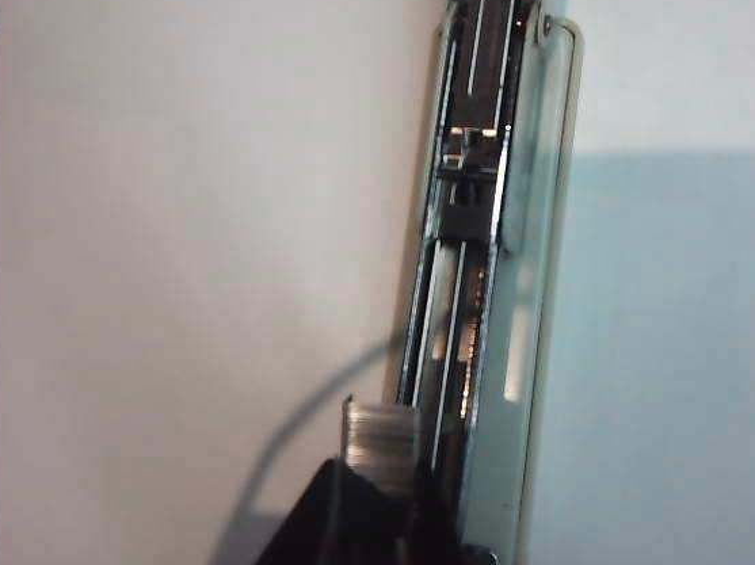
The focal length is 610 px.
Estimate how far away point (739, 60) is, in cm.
14.2
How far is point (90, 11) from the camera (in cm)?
18.7
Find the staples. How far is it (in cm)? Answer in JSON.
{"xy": [376, 439], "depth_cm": 10.0}
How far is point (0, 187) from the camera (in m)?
0.187
